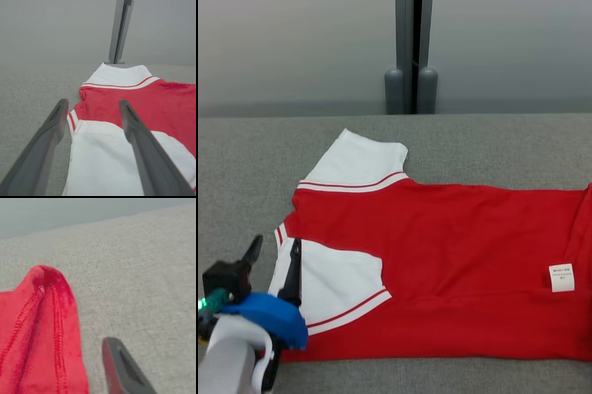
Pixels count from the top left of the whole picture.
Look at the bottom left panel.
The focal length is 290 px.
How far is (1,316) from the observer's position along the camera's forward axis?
7.48 inches

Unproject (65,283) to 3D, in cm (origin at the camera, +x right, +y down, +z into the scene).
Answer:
(-2.4, -0.9, 21.5)

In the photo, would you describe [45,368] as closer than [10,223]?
Yes

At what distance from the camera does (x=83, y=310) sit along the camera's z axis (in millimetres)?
205

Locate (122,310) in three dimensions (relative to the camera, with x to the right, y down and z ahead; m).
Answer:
(0.016, 0.010, 0.203)

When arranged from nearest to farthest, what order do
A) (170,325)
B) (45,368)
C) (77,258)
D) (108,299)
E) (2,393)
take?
1. (2,393)
2. (45,368)
3. (170,325)
4. (108,299)
5. (77,258)

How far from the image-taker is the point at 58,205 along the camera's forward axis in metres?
0.596

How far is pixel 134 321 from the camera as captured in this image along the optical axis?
19.3cm

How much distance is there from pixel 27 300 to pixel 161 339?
0.301 ft

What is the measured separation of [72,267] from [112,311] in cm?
7.0

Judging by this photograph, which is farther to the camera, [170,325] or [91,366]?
[170,325]

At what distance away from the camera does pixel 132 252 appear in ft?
0.873

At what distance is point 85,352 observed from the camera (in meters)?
0.174

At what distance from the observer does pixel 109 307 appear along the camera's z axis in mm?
205

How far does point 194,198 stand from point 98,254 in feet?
1.444

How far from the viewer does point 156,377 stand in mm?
158
